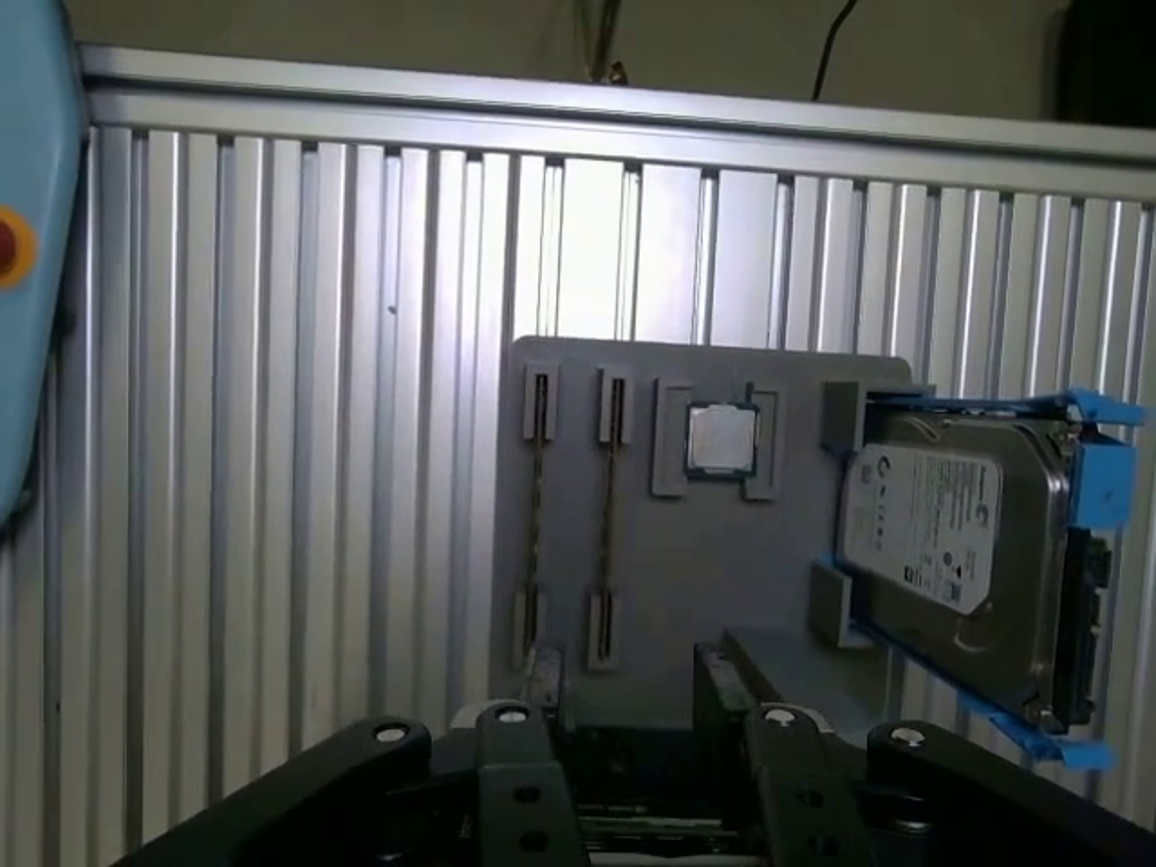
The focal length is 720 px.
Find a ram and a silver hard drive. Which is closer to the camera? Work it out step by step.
Ram: pixel (539, 524), depth ≈ 35.4 cm
Silver hard drive: pixel (949, 524), depth ≈ 27.2 cm
Comparison: 27.2 < 35.4
Closer to the camera: silver hard drive
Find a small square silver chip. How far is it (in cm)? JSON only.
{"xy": [723, 436], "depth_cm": 34.8}
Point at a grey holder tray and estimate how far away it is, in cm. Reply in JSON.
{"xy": [723, 578], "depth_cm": 36.4}
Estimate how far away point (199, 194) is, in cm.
34.2
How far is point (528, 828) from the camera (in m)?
0.081
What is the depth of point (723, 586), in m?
0.365
